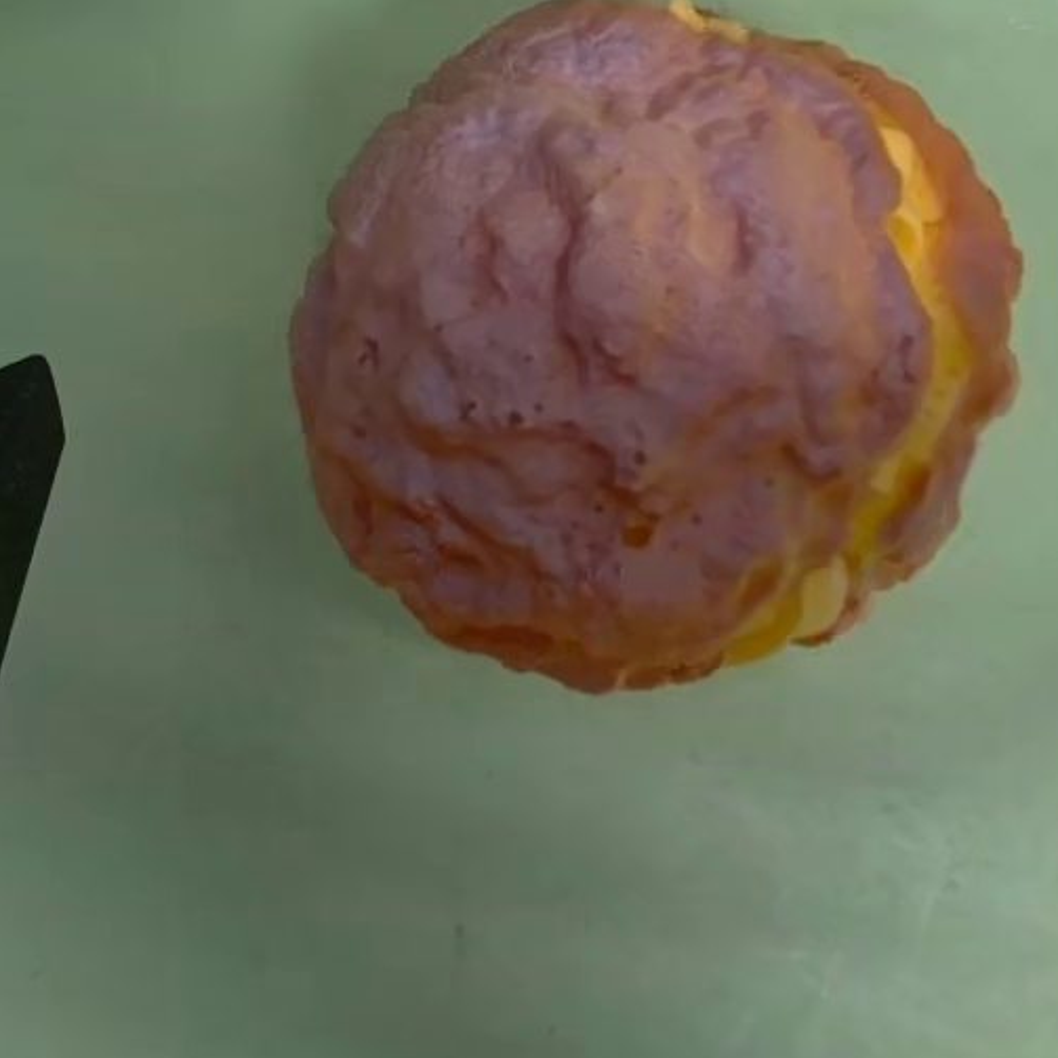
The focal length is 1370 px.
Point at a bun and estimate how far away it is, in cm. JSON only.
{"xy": [650, 346], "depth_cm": 11.7}
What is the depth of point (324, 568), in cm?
17.6
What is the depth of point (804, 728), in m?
0.176
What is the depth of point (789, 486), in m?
0.124
